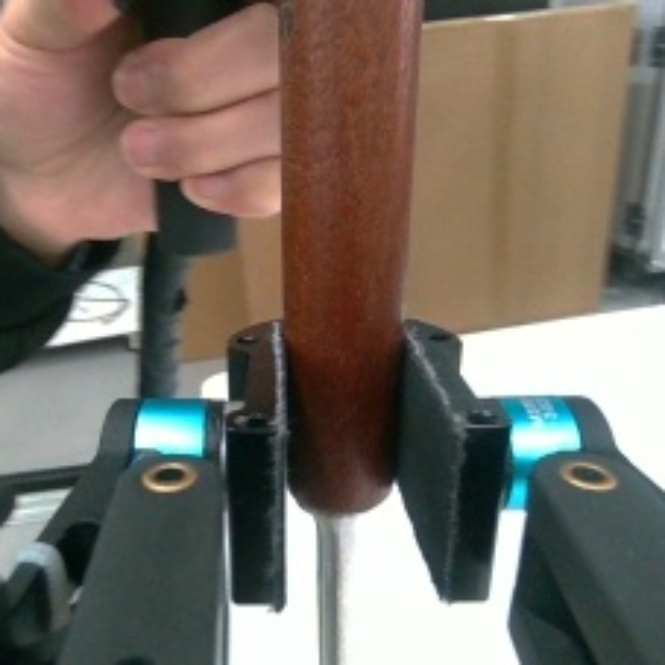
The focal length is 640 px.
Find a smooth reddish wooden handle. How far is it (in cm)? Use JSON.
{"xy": [347, 36], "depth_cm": 8.0}
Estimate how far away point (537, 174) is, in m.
1.847
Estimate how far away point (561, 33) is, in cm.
171.5
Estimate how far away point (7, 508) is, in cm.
47.6
